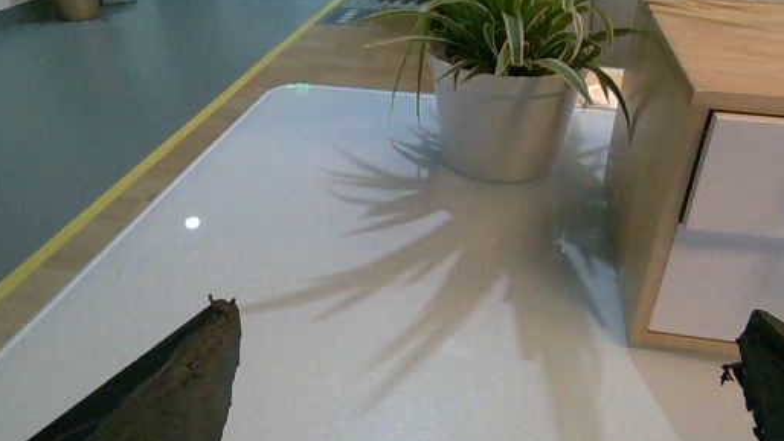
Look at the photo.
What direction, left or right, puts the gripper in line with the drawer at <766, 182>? right
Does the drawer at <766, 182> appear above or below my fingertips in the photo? above
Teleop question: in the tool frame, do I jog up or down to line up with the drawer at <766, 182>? down
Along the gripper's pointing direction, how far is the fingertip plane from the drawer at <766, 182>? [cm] 23.9 centimeters
